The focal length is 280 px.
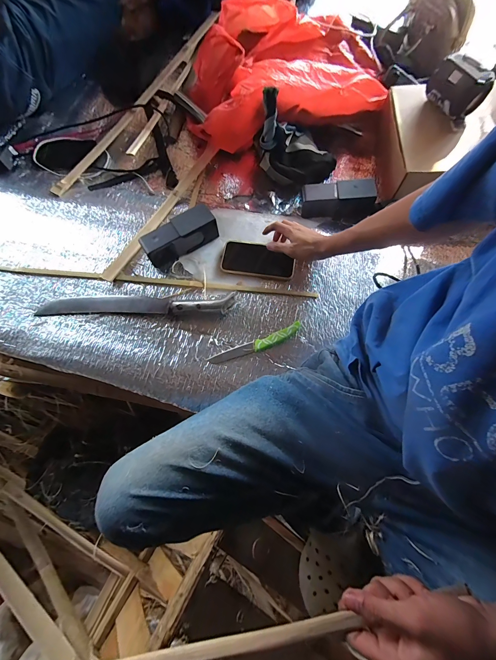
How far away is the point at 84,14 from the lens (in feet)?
2.44

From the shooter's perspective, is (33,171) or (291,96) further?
(33,171)

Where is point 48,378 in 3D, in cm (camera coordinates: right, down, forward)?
(-38.8, 9.5, 53.6)

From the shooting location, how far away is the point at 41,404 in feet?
3.07

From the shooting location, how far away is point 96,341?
532 mm

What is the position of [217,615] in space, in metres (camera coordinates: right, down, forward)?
(-0.048, 0.445, 0.430)

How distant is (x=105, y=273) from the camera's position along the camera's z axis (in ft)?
1.91

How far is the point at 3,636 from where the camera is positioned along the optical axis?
0.58m

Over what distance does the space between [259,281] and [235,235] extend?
13.0 centimetres

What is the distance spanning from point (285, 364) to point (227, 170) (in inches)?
20.51

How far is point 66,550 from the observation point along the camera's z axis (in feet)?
2.40

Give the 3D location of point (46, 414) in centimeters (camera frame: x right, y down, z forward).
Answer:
(-66.8, 28.1, 91.4)

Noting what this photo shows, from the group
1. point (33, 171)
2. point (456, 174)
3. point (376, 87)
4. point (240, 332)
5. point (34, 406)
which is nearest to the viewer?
point (456, 174)

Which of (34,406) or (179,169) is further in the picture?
(34,406)

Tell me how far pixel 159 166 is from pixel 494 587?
0.95m

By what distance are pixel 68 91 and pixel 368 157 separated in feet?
2.90

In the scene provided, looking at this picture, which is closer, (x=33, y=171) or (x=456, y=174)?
(x=456, y=174)

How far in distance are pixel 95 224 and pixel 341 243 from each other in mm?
538

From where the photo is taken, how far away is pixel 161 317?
1.806ft

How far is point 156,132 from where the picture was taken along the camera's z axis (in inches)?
29.76

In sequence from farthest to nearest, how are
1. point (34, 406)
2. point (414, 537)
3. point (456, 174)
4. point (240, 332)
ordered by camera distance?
point (34, 406) → point (240, 332) → point (414, 537) → point (456, 174)

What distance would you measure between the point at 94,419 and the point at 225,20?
117.7cm

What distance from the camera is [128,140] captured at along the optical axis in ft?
2.49
